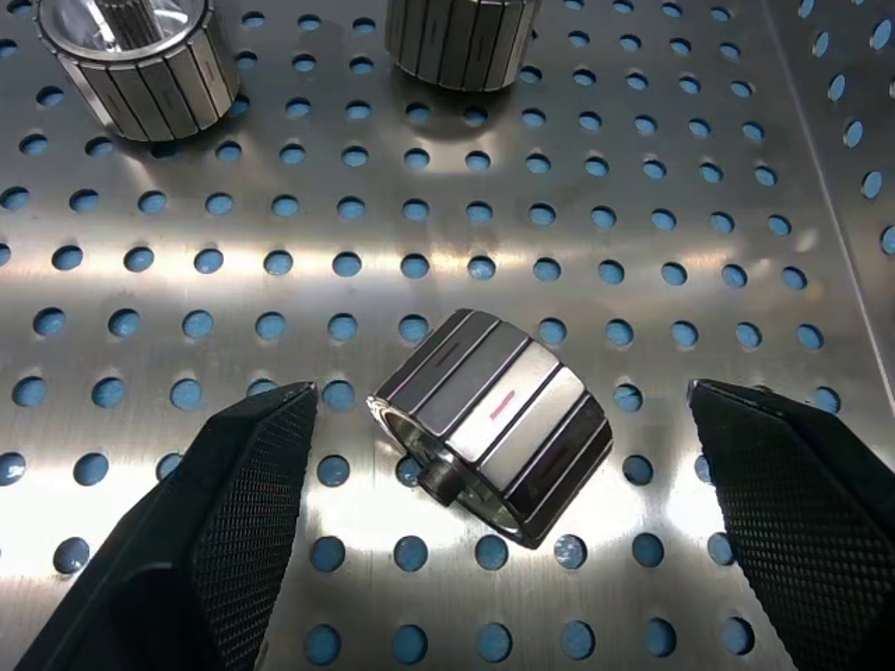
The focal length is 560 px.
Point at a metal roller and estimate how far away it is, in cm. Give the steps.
Position in the image: (508, 434)
Edge pixels: (412, 355), (572, 495)
Size in pixels = sqrt((572 - 412)^2 + (495 - 355)^2) = 213 px
True size ≈ 3.8 cm
Depth = focal length * true size / size in pixels = 560 * 3.8 / 213 = 10.0 cm
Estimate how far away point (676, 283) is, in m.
0.141
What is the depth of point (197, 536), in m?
0.061
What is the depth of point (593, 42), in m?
0.170
